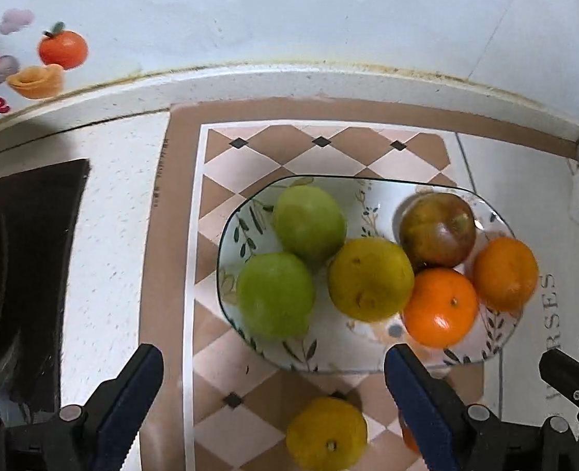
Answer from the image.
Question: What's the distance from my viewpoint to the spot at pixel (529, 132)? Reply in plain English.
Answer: In this image, the depth of the spot at pixel (529, 132) is roughly 0.341 metres.

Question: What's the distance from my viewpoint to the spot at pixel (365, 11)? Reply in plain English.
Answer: In this image, the depth of the spot at pixel (365, 11) is roughly 0.233 metres.

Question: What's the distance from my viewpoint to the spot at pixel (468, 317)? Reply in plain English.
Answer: In this image, the depth of the spot at pixel (468, 317) is roughly 0.200 metres.

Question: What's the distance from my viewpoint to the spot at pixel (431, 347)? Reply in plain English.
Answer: In this image, the depth of the spot at pixel (431, 347) is roughly 0.209 metres.

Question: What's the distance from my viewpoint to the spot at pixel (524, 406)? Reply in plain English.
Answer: In this image, the depth of the spot at pixel (524, 406) is roughly 0.220 metres.

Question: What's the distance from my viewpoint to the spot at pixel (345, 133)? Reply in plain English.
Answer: In this image, the depth of the spot at pixel (345, 133) is roughly 0.316 metres.

